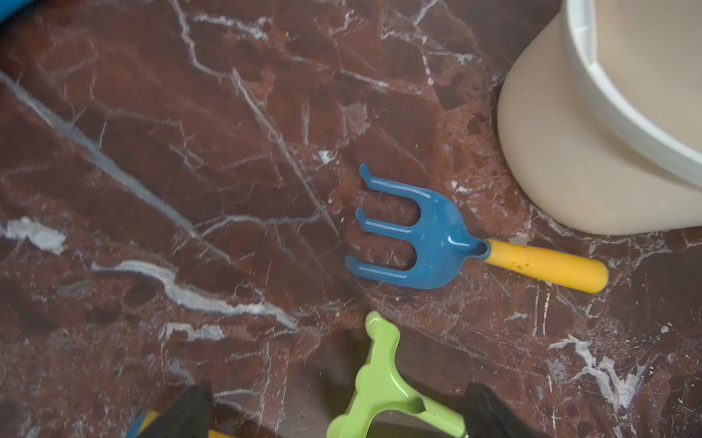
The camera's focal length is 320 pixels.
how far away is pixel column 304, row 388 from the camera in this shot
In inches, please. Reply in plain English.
Pixel column 304, row 388 sits about 7.9 inches away.

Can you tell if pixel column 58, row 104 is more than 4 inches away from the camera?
yes

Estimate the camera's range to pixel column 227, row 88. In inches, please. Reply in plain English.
I'd say 9.1 inches.

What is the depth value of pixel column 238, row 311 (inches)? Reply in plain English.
7.8 inches.

